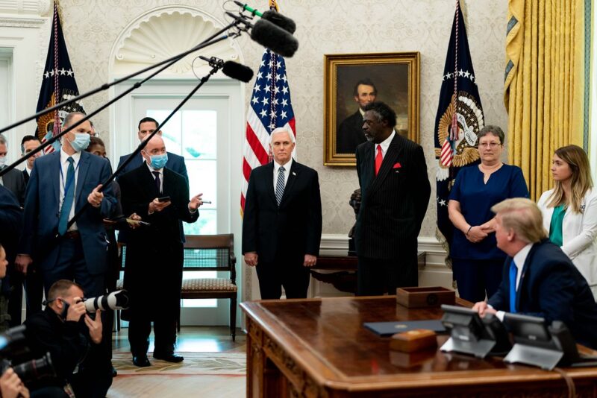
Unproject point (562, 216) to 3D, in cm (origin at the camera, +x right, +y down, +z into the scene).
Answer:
(166, 11, 442)

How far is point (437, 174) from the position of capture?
18.7 feet

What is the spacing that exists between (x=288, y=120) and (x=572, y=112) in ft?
7.52

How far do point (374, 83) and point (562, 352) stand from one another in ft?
14.3

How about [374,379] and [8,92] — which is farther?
[8,92]

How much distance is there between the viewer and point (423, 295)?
320 cm

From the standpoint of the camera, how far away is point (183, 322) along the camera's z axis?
6695 millimetres

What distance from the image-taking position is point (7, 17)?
20.6 ft

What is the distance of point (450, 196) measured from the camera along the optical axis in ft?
15.5

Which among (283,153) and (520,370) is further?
(283,153)

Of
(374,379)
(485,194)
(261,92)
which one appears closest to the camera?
(374,379)

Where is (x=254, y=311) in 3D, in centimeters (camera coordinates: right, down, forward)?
(-20, 51, 314)

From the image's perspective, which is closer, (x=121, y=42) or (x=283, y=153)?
(x=283, y=153)

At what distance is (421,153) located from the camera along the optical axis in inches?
177

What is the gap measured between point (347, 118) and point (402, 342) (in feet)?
13.4

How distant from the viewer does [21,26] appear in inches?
250

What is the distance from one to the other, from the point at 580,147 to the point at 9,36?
16.1 feet

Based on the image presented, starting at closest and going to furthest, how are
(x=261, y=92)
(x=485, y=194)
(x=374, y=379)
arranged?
1. (x=374, y=379)
2. (x=485, y=194)
3. (x=261, y=92)

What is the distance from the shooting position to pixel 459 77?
571 cm

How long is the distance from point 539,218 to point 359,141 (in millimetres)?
3519

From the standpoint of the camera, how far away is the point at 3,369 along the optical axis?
228 centimetres

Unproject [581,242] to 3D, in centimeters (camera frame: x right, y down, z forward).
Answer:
(172, 26, 426)

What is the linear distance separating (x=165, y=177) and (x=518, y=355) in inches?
130
